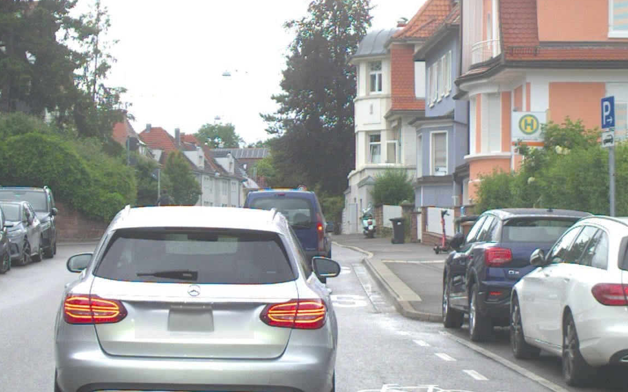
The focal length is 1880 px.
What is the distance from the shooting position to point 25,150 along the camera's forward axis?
66.1 metres

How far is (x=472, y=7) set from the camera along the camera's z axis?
77718 mm

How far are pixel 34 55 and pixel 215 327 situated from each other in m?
63.0

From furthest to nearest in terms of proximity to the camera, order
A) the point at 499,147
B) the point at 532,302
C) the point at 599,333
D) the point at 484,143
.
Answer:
the point at 484,143 → the point at 499,147 → the point at 532,302 → the point at 599,333

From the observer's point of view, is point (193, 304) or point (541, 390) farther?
point (541, 390)

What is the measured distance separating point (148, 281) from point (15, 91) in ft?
220

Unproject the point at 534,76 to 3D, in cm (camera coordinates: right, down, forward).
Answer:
(659, -357, 5667)

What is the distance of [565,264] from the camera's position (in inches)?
705

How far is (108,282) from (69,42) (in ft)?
207

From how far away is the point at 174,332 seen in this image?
1074cm

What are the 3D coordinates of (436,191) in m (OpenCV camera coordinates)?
(4.70, -0.18, 72.56)

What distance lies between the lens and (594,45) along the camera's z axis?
55.1 metres

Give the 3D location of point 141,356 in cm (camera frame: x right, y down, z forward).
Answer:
(-99, 91, 1076)

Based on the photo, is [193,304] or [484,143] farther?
[484,143]

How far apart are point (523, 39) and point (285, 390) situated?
45.2 meters

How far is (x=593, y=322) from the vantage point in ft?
51.3

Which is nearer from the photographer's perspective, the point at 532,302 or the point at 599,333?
the point at 599,333

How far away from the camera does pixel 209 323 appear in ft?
42.8

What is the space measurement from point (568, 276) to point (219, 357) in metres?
6.92

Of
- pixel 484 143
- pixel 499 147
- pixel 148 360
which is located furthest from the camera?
pixel 484 143

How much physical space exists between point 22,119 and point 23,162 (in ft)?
8.18

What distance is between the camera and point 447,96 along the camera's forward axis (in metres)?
77.6

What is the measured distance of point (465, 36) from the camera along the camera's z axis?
72.3 meters
